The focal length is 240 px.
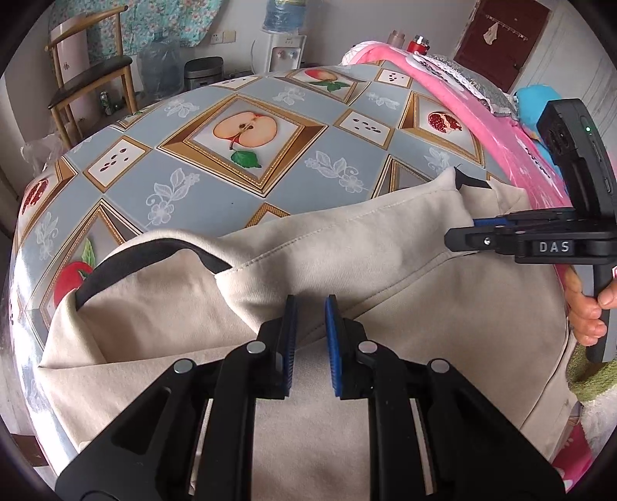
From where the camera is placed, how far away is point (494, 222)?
0.150 metres

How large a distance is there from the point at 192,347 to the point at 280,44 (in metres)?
1.645

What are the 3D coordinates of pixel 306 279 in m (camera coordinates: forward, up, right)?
(0.122, -0.018, -0.002)

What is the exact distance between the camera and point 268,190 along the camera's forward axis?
18.0 cm

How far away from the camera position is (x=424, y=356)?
4.76 inches

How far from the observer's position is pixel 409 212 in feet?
0.502

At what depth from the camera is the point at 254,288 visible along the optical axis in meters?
0.110

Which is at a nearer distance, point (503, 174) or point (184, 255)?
point (184, 255)

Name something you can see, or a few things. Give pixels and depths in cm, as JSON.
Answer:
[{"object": "fruit-pattern tablecloth", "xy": [201, 170], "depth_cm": 17.9}]

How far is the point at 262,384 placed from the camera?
0.066 meters

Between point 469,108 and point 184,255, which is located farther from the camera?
point 469,108

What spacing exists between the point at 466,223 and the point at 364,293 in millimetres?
115

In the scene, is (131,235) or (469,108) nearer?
(131,235)

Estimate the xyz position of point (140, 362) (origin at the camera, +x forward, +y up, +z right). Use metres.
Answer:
(0.089, -0.061, -0.089)

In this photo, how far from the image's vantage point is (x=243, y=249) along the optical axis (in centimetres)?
11.1

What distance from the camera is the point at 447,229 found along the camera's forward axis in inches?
6.37

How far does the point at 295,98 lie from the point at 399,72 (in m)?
0.268

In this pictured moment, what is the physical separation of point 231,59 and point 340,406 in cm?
184.5
